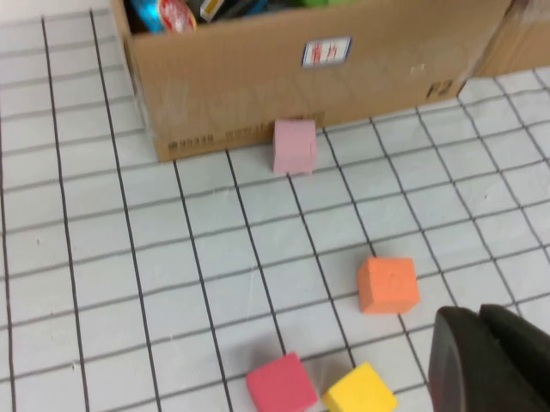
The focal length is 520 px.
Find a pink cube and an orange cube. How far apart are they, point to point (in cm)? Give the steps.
Pink cube: pixel (295, 139), depth ≈ 45.0 cm
Orange cube: pixel (387, 281), depth ≈ 38.9 cm
Offset in the image plane ≈ 13.3 cm
Depth offset = 45.0 − 38.9 = 6.1 cm
Total distance = √(offset in the image plane² + depth offset²) = √(13.3² + 6.1²) = 14.6 cm
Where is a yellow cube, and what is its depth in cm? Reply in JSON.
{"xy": [359, 392], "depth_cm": 35.6}
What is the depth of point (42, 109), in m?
0.493
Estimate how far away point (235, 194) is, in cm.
46.0
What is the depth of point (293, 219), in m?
0.451
